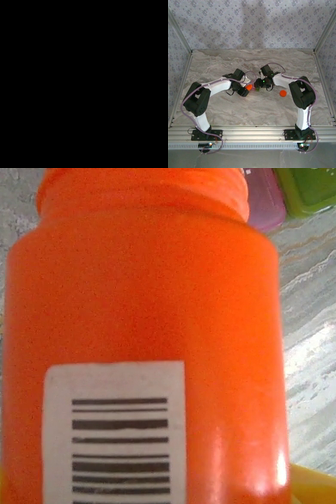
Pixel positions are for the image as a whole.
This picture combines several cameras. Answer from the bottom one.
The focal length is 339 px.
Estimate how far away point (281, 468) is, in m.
0.061
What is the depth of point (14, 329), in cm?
6.3
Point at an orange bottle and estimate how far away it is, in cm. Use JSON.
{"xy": [143, 309], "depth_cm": 5.4}
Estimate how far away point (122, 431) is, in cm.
5.2
